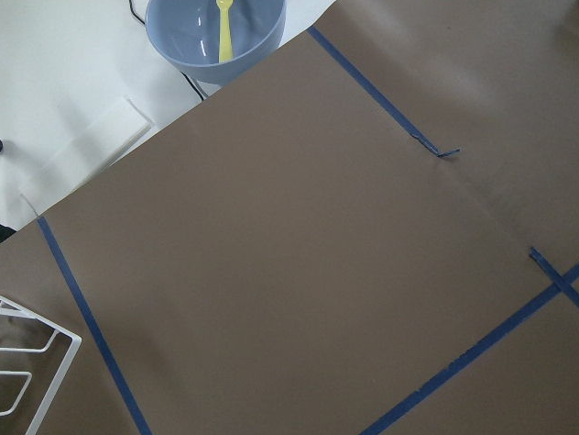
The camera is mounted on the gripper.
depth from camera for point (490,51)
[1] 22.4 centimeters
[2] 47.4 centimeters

2

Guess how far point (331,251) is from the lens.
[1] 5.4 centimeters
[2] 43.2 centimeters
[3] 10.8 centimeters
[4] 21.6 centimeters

2

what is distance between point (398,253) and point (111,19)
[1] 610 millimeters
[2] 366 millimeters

1

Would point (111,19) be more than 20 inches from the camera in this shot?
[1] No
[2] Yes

2

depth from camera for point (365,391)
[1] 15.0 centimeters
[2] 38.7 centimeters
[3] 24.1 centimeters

2

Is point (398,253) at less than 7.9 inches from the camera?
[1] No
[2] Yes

1

